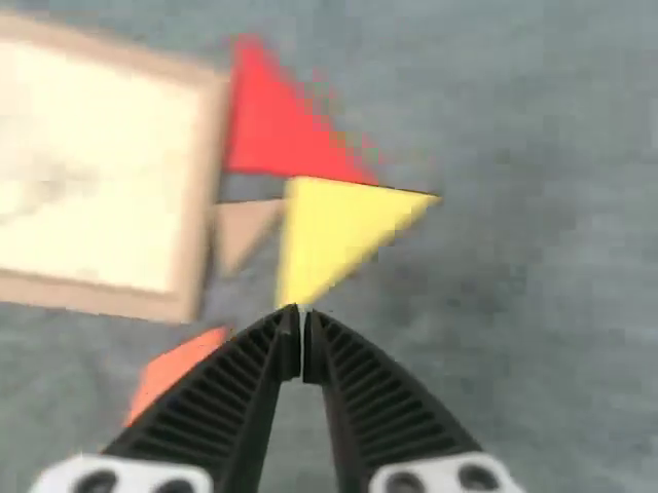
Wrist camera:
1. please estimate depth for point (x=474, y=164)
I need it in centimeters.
23.9 centimeters
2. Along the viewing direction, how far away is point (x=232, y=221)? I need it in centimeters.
21.2 centimeters
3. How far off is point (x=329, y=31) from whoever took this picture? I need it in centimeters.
23.4 centimeters
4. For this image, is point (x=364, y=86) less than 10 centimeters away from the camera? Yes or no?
No
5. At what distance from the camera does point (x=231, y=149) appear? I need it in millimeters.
213 millimeters
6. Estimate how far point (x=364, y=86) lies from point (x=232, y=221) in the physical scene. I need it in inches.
3.7 inches
